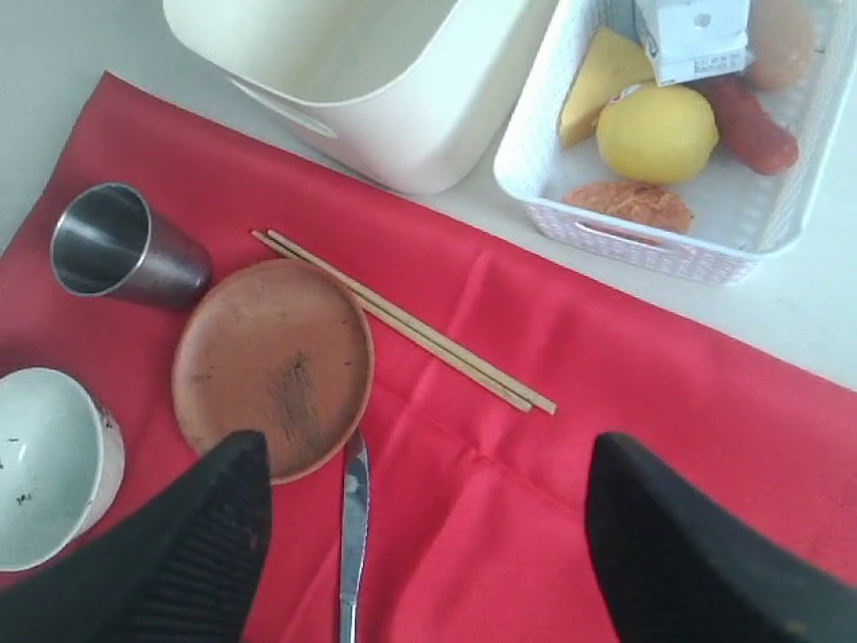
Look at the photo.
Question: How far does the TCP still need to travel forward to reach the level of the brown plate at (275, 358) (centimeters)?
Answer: 31 cm

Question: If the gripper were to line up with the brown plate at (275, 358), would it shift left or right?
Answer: Left

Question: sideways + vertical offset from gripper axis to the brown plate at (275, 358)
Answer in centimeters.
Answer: 10 cm left / 12 cm down

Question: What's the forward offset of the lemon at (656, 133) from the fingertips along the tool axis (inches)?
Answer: 11 in

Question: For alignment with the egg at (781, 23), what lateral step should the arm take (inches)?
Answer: 8 in right

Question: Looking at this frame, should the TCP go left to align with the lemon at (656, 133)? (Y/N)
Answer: N

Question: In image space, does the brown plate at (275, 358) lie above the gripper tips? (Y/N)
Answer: Y

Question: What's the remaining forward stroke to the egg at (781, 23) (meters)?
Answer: 0.30 m

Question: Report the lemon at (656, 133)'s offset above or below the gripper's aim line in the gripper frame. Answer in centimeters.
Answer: 3 cm up

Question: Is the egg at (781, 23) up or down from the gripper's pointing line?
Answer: Up

